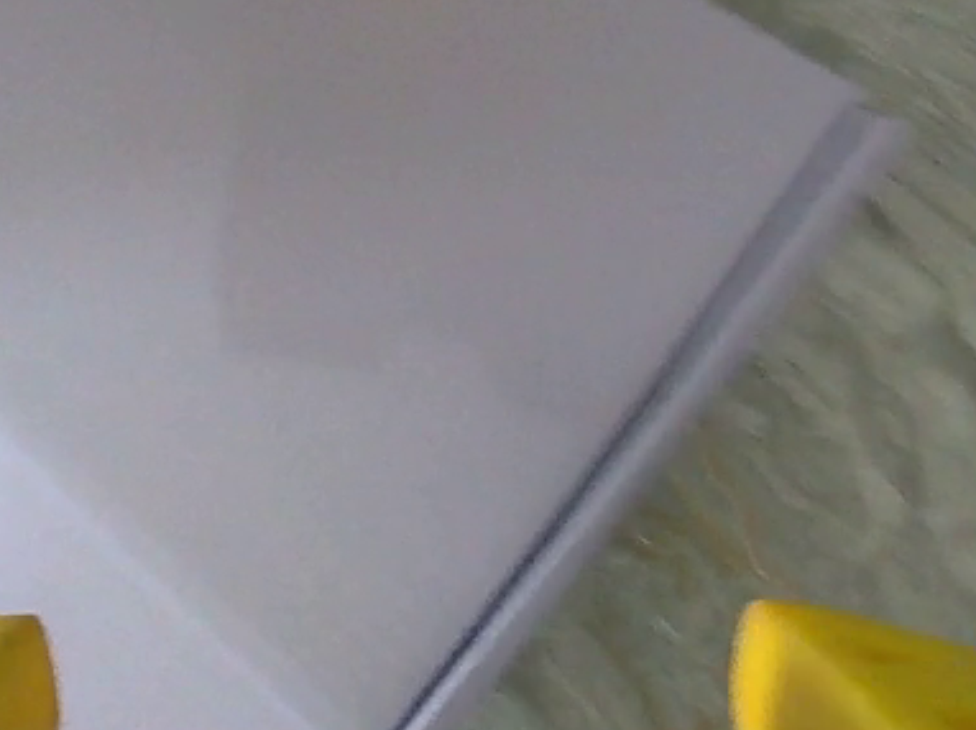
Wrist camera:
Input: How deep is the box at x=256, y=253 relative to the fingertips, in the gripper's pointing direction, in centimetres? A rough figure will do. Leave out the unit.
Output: 10
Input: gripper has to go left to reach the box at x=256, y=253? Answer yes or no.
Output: yes
